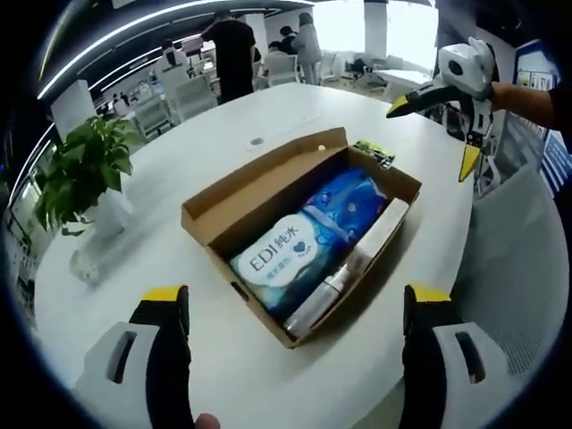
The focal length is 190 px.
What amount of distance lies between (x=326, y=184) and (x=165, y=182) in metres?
0.456

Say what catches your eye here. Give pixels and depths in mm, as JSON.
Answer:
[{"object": "white table", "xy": [179, 170], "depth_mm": 492}, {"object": "slim white carton", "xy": [353, 268], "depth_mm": 248}, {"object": "blue wipes pack", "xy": [295, 255], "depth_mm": 223}]

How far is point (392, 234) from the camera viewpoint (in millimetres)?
229

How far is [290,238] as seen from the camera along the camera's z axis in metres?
0.239

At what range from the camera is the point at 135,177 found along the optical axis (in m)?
0.517

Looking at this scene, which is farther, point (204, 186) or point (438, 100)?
point (204, 186)

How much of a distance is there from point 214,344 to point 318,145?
421 millimetres

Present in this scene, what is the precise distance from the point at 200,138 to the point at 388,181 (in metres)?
0.648

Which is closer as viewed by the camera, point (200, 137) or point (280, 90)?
point (200, 137)

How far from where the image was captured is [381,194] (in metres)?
0.313

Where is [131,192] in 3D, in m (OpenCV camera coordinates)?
(-0.540, -0.048, 0.456)

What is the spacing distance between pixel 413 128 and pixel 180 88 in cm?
220.0

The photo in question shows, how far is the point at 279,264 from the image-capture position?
0.714 feet

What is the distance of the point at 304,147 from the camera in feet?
1.419

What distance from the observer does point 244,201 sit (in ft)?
1.142

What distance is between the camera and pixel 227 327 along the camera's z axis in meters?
0.219

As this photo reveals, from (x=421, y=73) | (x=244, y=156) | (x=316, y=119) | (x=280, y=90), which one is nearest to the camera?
(x=244, y=156)

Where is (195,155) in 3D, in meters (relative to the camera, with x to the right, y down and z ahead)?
(-0.320, -0.169, 0.538)
